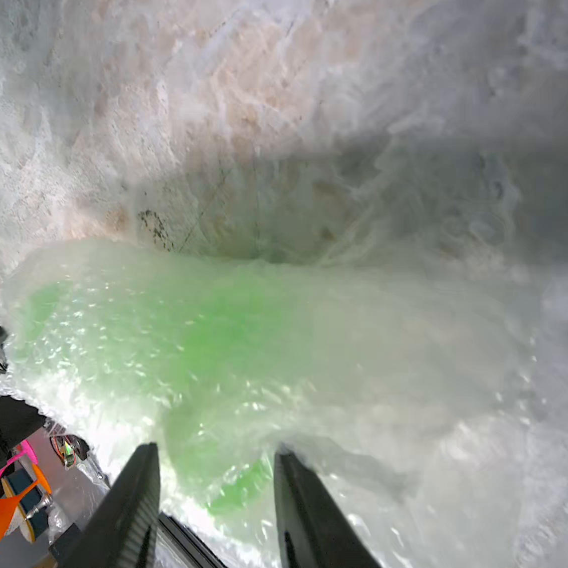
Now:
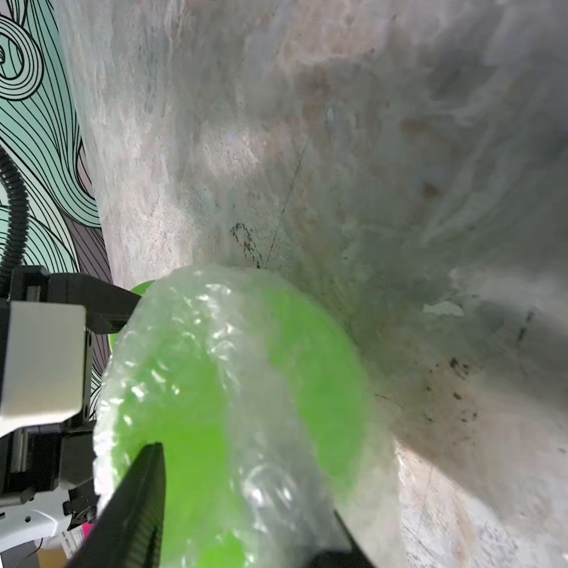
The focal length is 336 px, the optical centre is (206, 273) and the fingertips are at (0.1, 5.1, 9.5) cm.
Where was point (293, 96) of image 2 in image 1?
[224, 121]
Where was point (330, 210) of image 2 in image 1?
[248, 226]
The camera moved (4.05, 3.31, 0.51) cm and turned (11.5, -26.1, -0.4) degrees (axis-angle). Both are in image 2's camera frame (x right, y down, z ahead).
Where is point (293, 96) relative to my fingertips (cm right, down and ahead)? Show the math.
Same point in image 1: (224, 121)
Lens distortion: small
Without the rotation = (224, 121) rotated by (-11.5, 26.1, 0.4) degrees = (387, 183)
Shift in x = 387 - 293 = 94 px
Pixels from centre = 387 - 206 = 181 px
Depth = (focal length * move right - pixels from centre * move ahead) / shift = (336 * 4.05 - 181 * 0.51) / 94 = (1360.8 - 92.31) / 94 = 1268.49 / 94 = 13.5 cm
Right of the camera: about 3.5 cm
Down from the camera: about -6.6 cm
Offset = (right, down, depth) - fingertips = (3.5, -6.6, 13.5) - (0.1, 5.1, 9.5) = (3.4, -11.7, 4.0) cm
Between the fingers? no
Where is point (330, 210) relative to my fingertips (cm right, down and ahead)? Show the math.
Same point in image 1: (248, 226)
Lens distortion: small
Without the rotation = (248, 226) rotated by (-11.5, 26.1, 0.4) degrees = (426, 294)
Shift in x = 426 - 330 = 96 px
Pixels from centre = 426 - 206 = 220 px
Depth = (focal length * move right - pixels from centre * move ahead) / shift = (336 * 4.05 - 220 * 0.51) / 96 = (1360.8 - 112.2) / 96 = 1248.6 / 96 = 13.0 cm
Right of the camera = (x - centre x) * depth / focal length = (330 - 206) * 13.0 / 336 = 4.8 cm
Down from the camera = (y - centre y) * depth / focal length = (210 - 273) * 13.0 / 336 = -2.4 cm
Offset = (right, down, depth) - fingertips = (4.8, -2.4, 13.0) - (0.1, 5.1, 9.5) = (4.7, -7.5, 3.5) cm
Between the fingers? no
